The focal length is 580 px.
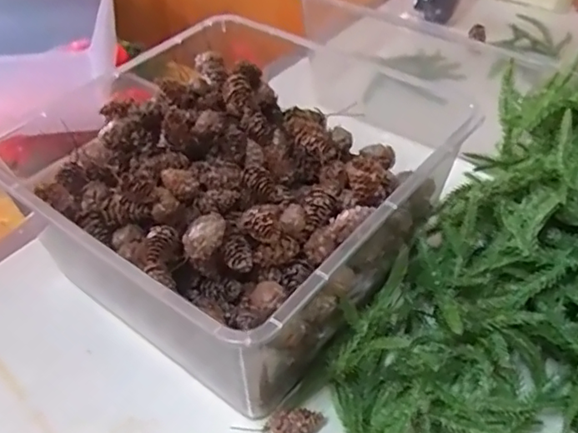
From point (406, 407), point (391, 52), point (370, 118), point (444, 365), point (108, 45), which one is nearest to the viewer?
point (406, 407)

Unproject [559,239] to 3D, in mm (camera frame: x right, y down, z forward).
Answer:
(199, 18, 434)

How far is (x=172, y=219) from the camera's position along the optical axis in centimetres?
44.5

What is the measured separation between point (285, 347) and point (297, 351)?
16mm

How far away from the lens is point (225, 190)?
1.529 ft

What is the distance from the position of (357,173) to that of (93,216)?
0.210 meters

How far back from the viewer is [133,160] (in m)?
0.514

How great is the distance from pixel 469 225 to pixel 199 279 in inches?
8.46

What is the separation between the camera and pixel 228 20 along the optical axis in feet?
1.973

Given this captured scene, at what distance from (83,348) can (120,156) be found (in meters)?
0.171

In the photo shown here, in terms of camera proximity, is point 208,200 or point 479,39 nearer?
point 208,200

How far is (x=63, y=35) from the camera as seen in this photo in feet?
3.962

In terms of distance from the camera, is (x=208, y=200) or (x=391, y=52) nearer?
(x=208, y=200)

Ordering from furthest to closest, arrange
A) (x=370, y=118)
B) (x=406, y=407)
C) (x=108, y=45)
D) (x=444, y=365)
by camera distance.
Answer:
(x=108, y=45) → (x=370, y=118) → (x=444, y=365) → (x=406, y=407)

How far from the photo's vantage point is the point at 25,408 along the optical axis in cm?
43.6

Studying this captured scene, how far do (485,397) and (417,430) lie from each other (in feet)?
0.180

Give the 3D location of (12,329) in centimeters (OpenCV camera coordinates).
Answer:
(-24.3, 9.9, 49.2)

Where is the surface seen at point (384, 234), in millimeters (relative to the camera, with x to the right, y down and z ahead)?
(77, 14, 473)

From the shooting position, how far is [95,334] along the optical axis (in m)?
0.491

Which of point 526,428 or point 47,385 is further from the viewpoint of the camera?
point 47,385

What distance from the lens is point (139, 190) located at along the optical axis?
1.443ft

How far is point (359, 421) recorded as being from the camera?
1.300ft

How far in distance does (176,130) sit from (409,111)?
0.345 metres
